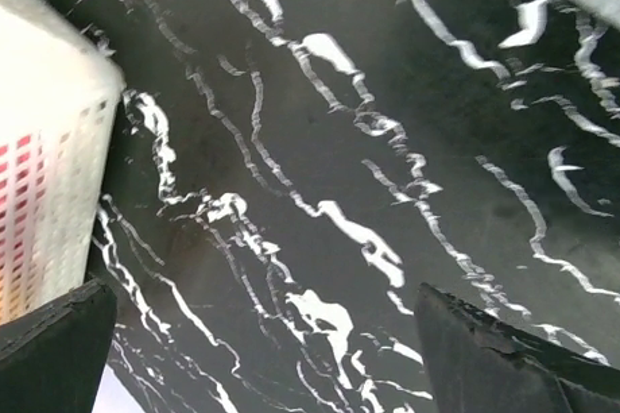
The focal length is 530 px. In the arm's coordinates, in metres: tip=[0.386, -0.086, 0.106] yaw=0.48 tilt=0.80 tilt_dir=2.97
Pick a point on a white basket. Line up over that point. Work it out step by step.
White basket: pixel (39, 91)
Where the gripper would land: (411, 204)
Gap right in the image ≈ -0.169 m
Gap up in the image ≈ 0.034 m
Image right, in the arm's axes = (cos(yaw), sin(yaw)) = (cos(0.48), sin(0.48)) = (0.887, 0.462)
Image up, in the arm's axes = (-sin(yaw), cos(yaw)) = (-0.462, 0.887)
Move = gap right × image right + gap up × image up = -0.169 × (0.887, 0.462) + 0.034 × (-0.462, 0.887) = (-0.166, -0.048) m
New position = tip + move = (0.386, -0.086) + (-0.166, -0.048) = (0.220, -0.134) m
Distance to move = √((-0.166)² + (-0.048)²) = 0.173 m
Lined up already (within 0.02 m)? 0.173 ≥ 0.02, so no
